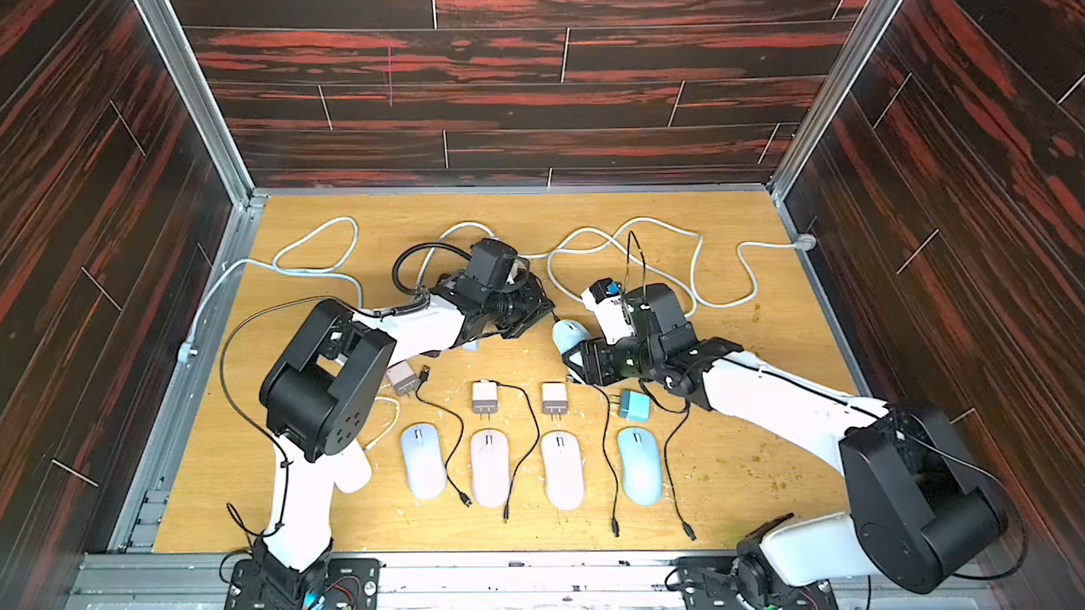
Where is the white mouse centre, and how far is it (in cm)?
(421, 444), 84.7 cm
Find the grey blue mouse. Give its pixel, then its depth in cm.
(642, 475), 83.3 cm
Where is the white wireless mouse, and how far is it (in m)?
(362, 469), 0.850 m
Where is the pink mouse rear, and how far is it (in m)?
(566, 483), 0.834 m
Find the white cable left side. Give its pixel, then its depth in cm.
(187, 351), 101.2 cm
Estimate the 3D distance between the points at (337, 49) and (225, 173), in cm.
41.4
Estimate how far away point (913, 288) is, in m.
0.869
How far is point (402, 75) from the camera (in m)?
1.023
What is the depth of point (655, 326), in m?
0.703
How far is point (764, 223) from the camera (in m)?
1.170
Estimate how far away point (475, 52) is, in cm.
98.2
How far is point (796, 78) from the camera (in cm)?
104.3
